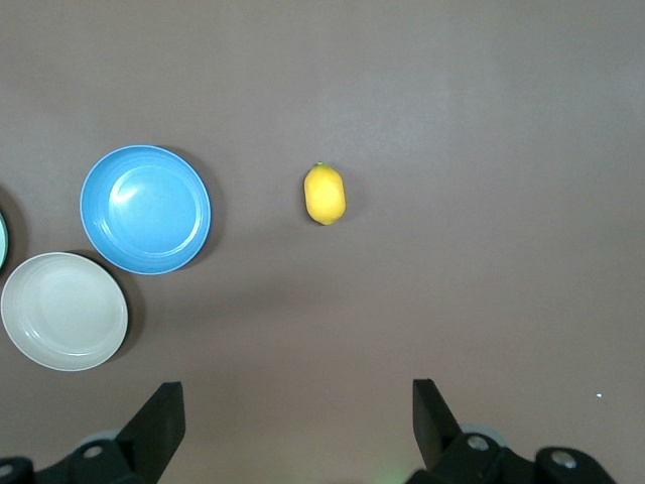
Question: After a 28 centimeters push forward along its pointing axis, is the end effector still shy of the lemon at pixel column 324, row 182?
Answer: yes

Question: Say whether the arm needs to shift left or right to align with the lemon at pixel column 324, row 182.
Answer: right

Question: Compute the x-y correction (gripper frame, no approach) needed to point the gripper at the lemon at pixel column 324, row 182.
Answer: 1.3 centimeters right / 10.1 centimeters up

